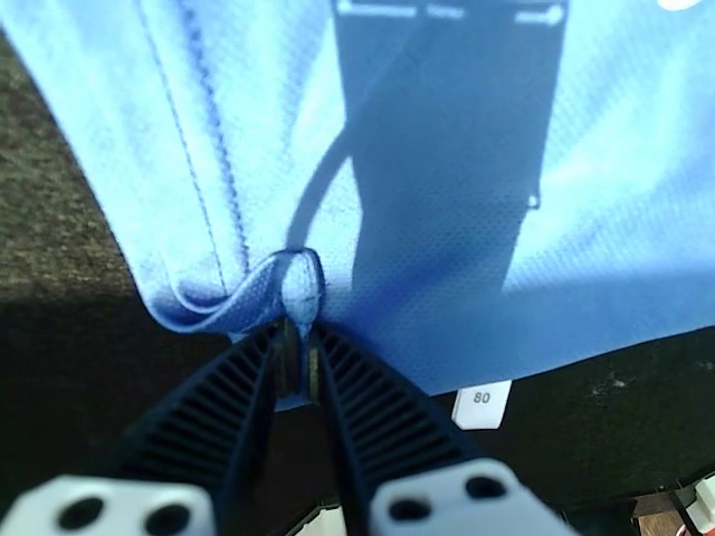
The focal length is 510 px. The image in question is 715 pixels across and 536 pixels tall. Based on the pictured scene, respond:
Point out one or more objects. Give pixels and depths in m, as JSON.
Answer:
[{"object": "blue shirt", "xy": [447, 168], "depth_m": 0.113}, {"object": "white size tag", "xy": [482, 402], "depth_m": 0.169}]

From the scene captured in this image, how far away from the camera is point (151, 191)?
0.108 meters

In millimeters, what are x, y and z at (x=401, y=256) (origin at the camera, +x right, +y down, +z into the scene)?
(14, -1, 123)

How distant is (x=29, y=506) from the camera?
0.071 meters

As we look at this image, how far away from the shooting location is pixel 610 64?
4.16 inches

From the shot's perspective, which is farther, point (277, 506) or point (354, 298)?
point (277, 506)

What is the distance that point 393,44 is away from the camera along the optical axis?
10.0 cm

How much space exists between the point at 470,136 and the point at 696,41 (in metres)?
0.049

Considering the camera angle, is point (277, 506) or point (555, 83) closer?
point (555, 83)

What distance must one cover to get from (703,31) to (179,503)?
13.0cm

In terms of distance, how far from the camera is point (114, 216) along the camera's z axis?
109 mm

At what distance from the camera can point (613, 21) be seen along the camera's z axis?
0.101 m

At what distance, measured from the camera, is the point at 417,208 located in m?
0.118

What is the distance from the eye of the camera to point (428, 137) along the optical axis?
10.9cm

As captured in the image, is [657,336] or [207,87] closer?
[207,87]

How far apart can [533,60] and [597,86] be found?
0.052 feet

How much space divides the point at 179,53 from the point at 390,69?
0.133 feet

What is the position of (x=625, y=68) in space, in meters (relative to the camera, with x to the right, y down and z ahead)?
(0.058, -0.040, 0.106)
